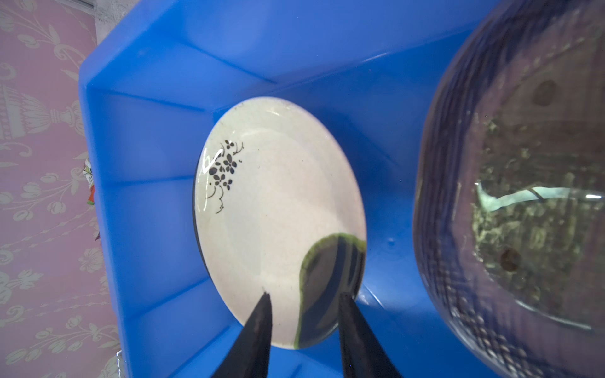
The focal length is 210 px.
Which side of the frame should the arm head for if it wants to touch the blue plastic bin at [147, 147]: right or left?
Left.

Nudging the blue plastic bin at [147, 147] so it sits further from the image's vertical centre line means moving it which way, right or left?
Left.

